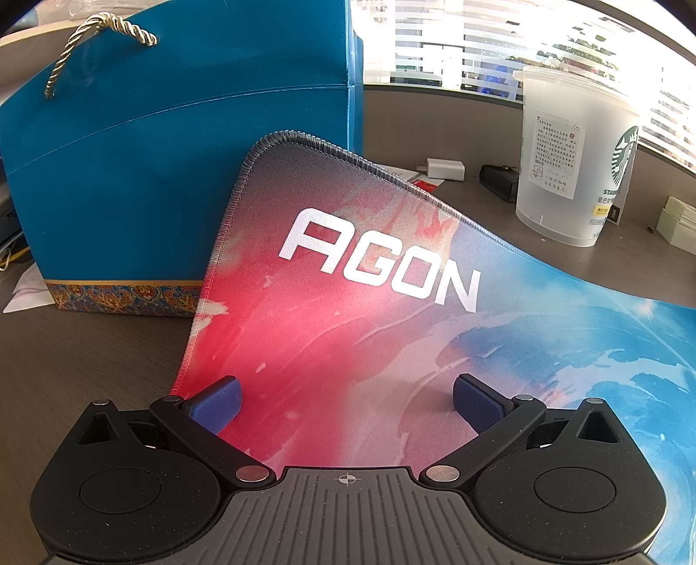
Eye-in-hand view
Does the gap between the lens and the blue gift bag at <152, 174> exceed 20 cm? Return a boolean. false
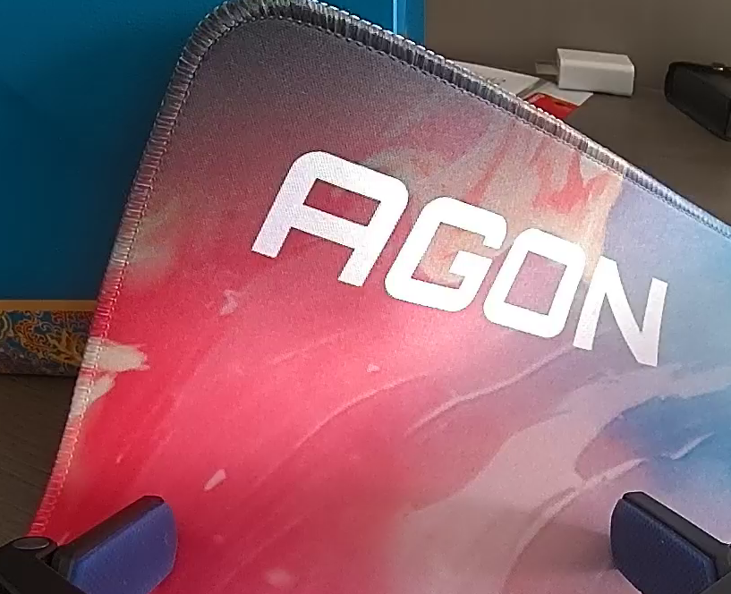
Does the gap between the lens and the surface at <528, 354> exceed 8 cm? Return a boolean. true
